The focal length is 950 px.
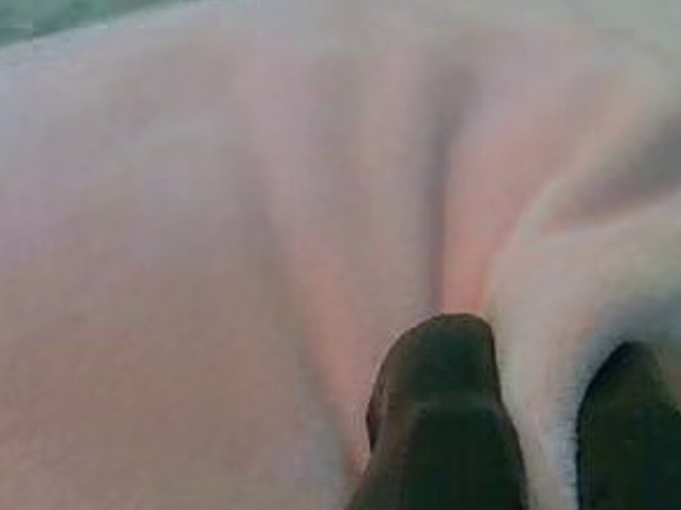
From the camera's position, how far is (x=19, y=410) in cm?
9.7

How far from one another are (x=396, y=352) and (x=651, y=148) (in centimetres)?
4.7

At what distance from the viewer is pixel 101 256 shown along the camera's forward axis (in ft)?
0.369

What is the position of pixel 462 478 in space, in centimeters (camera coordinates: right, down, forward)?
(0.8, 1.5, 6.6)

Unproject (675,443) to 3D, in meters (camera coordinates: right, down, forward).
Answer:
(0.024, 0.014, 0.068)

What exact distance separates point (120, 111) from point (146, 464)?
2.25 inches

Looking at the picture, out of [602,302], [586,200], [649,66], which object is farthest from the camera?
[649,66]

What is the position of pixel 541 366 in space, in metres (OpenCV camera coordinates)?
(0.016, 0.009, 0.076)

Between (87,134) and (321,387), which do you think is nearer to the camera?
(321,387)

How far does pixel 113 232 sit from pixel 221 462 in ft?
0.111

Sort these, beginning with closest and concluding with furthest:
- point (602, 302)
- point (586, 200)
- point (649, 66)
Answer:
point (602, 302) → point (586, 200) → point (649, 66)

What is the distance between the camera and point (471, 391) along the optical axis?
75 mm

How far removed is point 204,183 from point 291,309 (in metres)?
0.023

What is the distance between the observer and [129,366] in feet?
0.337

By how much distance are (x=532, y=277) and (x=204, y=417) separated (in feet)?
0.118

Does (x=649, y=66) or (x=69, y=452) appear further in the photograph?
(x=649, y=66)

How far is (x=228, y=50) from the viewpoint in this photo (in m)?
0.148

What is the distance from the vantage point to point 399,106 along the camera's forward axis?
0.435 ft

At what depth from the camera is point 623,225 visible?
0.325 ft

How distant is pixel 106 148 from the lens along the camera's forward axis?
12.8cm

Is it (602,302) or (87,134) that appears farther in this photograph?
(87,134)

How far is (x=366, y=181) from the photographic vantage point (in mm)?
122
